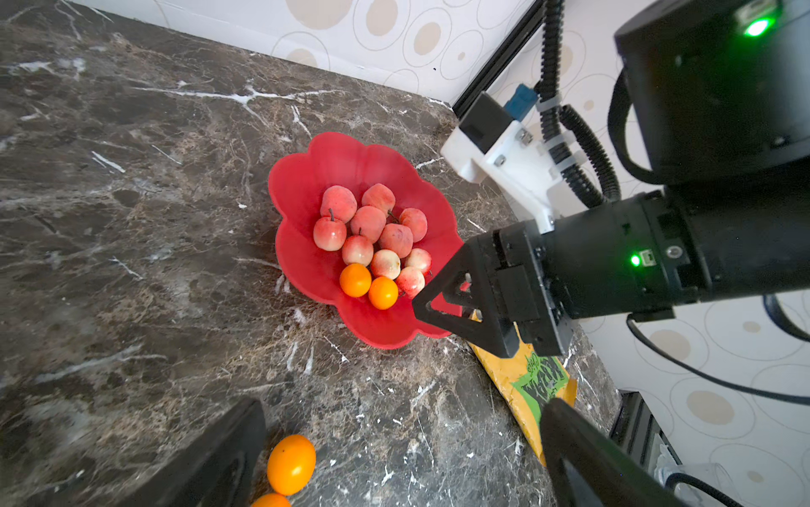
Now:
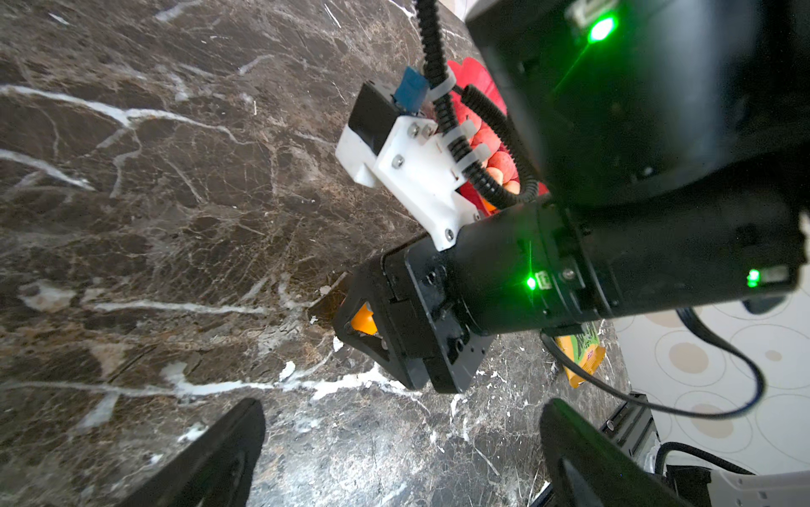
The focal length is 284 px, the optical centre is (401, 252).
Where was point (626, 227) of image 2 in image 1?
moved
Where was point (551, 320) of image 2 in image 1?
moved
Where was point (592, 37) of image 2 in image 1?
moved
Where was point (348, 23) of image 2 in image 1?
[138, 159]
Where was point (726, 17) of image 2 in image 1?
out of view
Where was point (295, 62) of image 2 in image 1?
[35, 266]
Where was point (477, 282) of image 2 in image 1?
moved
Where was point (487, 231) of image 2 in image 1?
moved
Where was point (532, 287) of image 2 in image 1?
moved
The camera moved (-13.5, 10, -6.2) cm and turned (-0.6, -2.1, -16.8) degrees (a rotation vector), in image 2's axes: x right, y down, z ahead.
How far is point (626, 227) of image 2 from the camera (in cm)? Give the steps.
In image 1: it moved, so can't triangulate
Depth by eye ≈ 9.6 cm
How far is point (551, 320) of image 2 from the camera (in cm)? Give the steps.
In image 1: it moved, so can't triangulate
Depth by eye ≈ 12.0 cm
